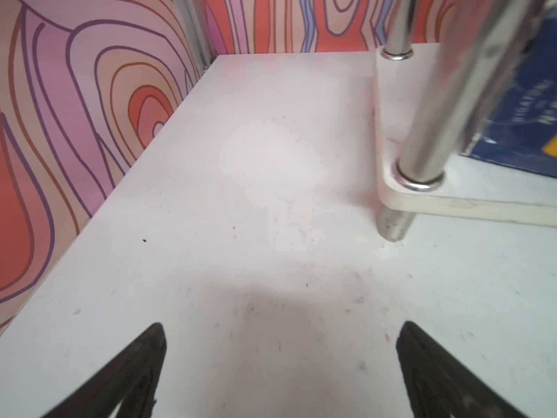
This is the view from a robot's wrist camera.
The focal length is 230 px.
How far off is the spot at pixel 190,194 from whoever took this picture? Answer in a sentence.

From where the picture was taken, the spot at pixel 190,194 is about 9.9 inches away.

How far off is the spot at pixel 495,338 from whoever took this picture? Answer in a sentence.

From where the picture was taken, the spot at pixel 495,338 is about 5.8 inches away.

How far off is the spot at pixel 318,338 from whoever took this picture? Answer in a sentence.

From where the picture was taken, the spot at pixel 318,338 is about 6.3 inches away.

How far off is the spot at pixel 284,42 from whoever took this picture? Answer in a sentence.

From where the picture was taken, the spot at pixel 284,42 is about 17.6 inches away.

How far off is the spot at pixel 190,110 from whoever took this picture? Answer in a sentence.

From where the picture was taken, the spot at pixel 190,110 is about 13.7 inches away.

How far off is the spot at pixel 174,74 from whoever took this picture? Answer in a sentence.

From where the picture was taken, the spot at pixel 174,74 is about 17.0 inches away.

